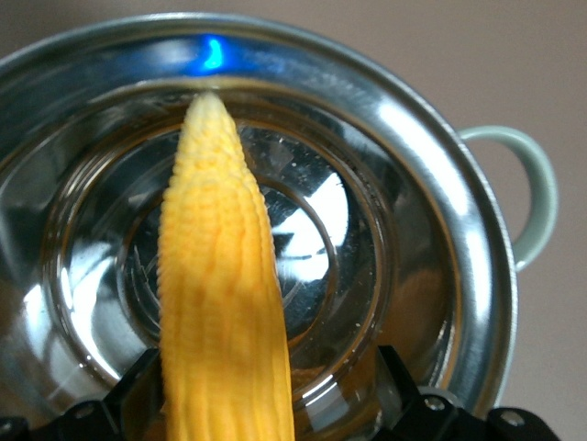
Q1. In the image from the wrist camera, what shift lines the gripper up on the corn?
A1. Move 0.8 inches to the left and 1.7 inches up.

